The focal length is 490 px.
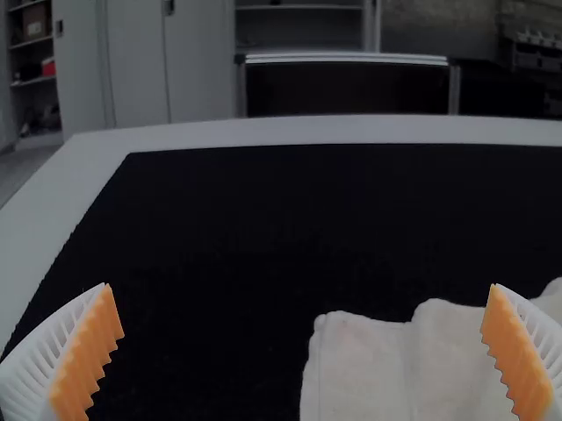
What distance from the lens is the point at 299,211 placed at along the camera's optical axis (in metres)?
0.628

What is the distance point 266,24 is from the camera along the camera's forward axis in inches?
137.23

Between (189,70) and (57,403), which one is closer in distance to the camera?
(57,403)

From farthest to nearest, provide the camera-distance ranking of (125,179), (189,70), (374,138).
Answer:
(189,70) > (374,138) > (125,179)

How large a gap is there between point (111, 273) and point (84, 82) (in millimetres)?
3127

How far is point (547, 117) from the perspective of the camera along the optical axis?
3840 mm

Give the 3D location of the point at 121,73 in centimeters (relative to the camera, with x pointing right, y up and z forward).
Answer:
(-139.6, 110.4, 326.3)

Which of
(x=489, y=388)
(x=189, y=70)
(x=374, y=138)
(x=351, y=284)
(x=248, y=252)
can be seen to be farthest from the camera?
(x=189, y=70)

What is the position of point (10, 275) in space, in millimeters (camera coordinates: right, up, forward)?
(-360, -69, 480)

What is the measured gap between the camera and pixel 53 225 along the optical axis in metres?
0.598

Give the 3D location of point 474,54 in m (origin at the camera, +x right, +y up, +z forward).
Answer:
(1.477, 1.445, 3.795)

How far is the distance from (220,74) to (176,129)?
245.5 cm

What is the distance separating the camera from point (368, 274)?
49.5cm

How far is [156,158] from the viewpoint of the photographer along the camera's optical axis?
82.8 centimetres

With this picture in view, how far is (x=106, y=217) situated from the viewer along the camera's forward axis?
61.3 centimetres

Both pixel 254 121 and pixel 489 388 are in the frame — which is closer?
pixel 489 388

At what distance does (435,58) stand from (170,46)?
2.240 metres

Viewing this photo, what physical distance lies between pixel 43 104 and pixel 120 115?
3.234 feet

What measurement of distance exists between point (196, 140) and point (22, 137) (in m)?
3.423

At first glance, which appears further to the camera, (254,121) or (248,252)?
(254,121)

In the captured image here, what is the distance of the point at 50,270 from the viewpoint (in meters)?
0.494

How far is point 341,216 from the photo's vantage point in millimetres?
617

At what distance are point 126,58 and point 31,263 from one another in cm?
314.8
